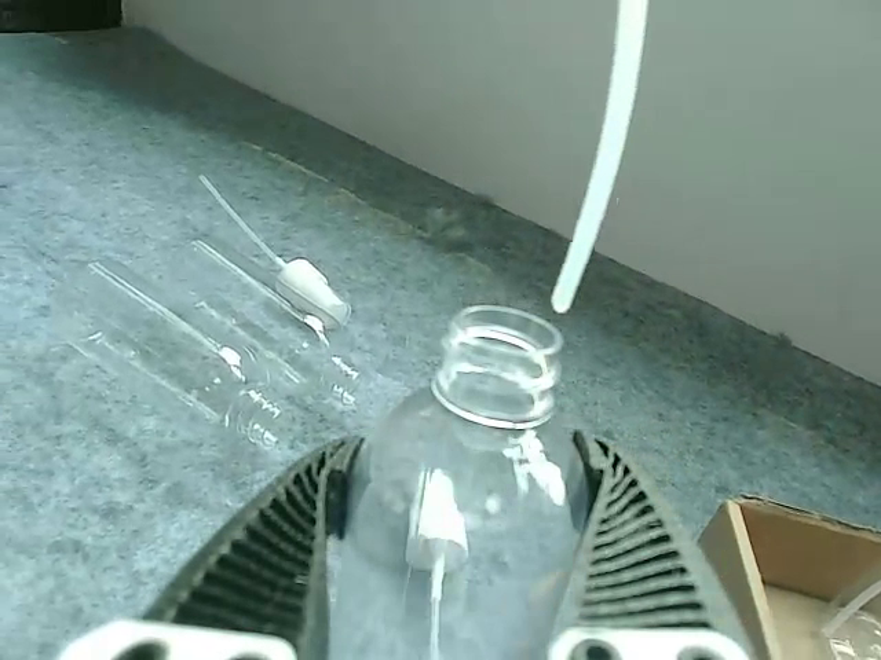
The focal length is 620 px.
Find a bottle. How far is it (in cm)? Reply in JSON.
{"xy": [465, 514], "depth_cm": 9.2}
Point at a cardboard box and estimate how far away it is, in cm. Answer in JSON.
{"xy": [785, 560], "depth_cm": 25.0}
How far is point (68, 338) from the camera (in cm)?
28.5
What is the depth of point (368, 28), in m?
0.508
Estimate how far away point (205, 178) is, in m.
0.436
